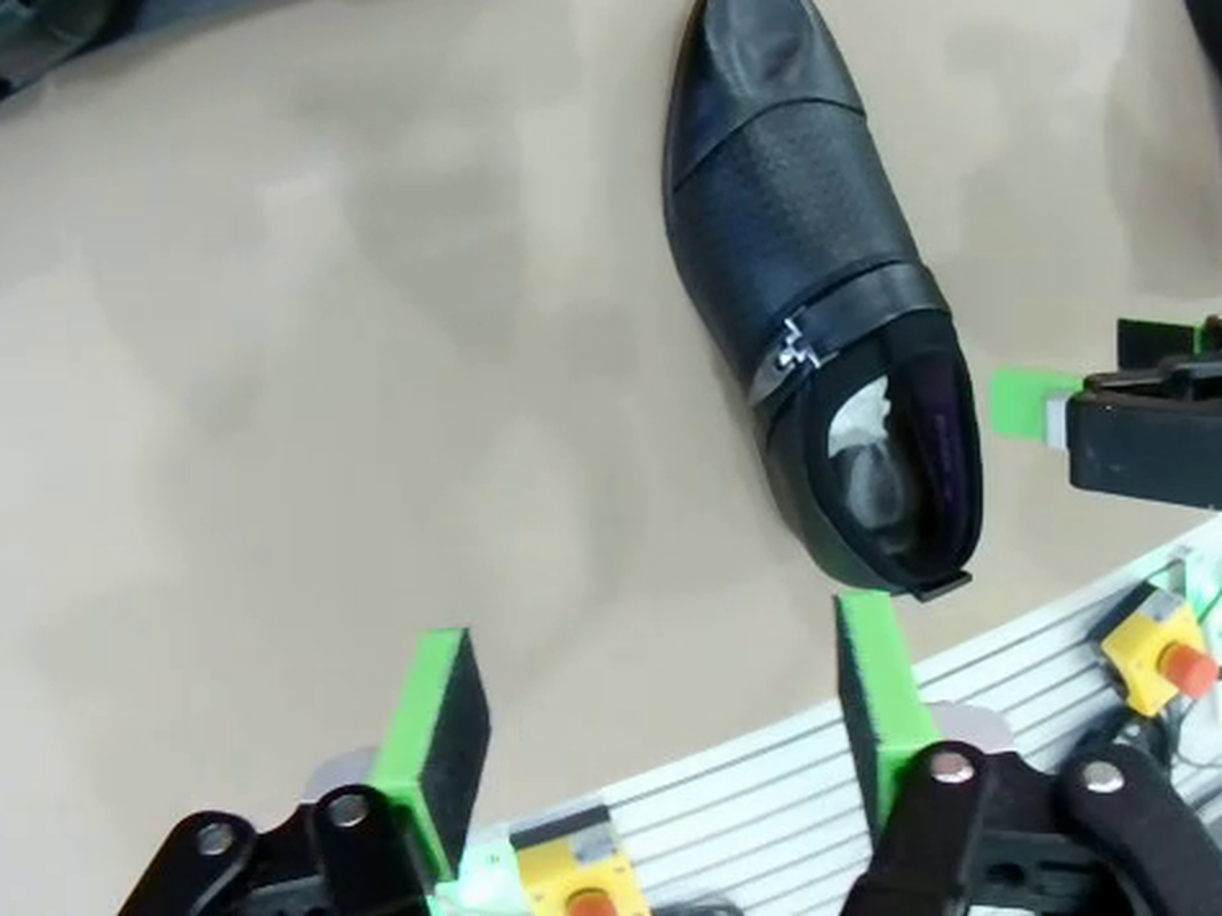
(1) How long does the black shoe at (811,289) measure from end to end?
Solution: That's around 26.1 centimetres.
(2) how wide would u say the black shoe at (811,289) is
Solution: Roughly 8.9 centimetres.
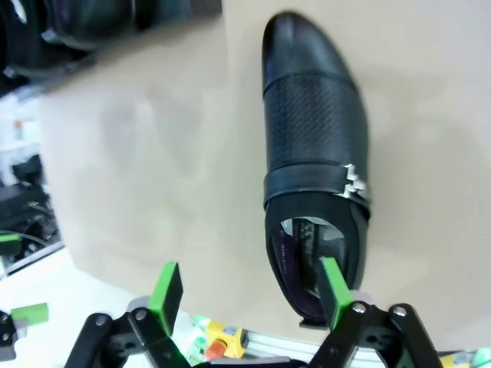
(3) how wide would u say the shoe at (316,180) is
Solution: Roughly 7.9 centimetres.
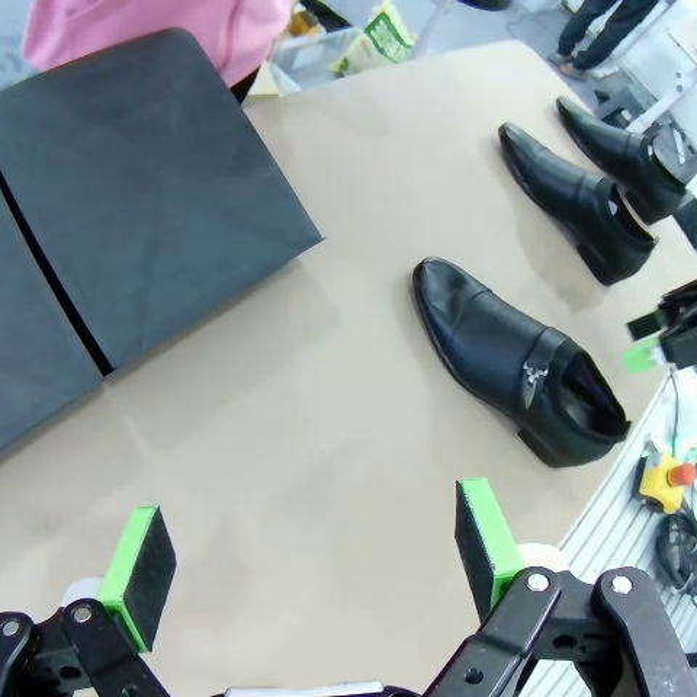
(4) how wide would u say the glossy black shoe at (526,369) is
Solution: Roughly 9.8 centimetres.
